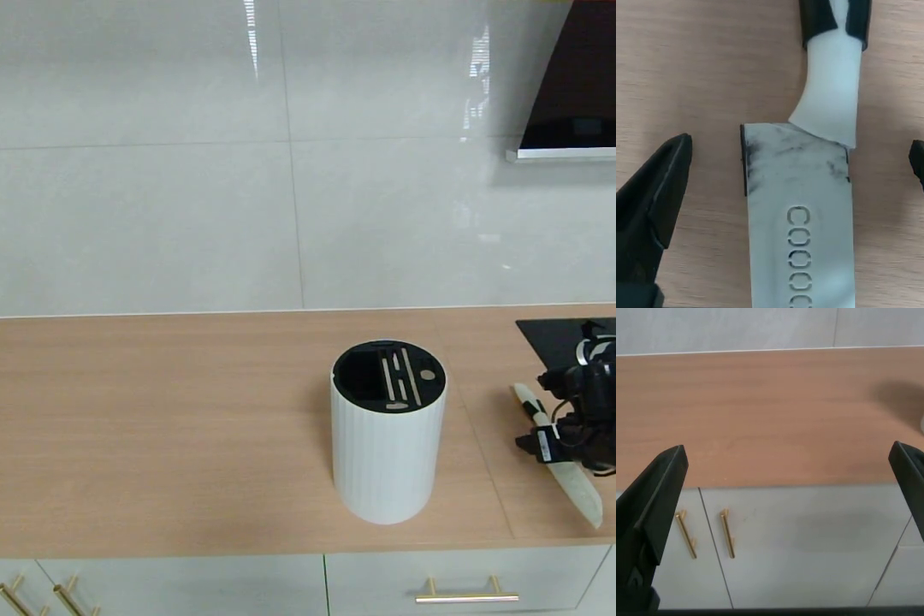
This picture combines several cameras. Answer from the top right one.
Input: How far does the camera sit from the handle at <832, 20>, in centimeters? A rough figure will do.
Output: ~12 centimeters.
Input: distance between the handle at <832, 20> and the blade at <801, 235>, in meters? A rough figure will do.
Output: ~0.09 meters.
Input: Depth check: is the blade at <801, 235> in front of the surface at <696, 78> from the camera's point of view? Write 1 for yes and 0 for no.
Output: 1
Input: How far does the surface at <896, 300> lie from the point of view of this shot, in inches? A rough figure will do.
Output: ~5 inches.
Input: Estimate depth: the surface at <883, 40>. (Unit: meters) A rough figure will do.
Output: ~0.15 meters.
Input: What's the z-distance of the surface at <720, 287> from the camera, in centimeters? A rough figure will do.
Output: ~13 centimeters.
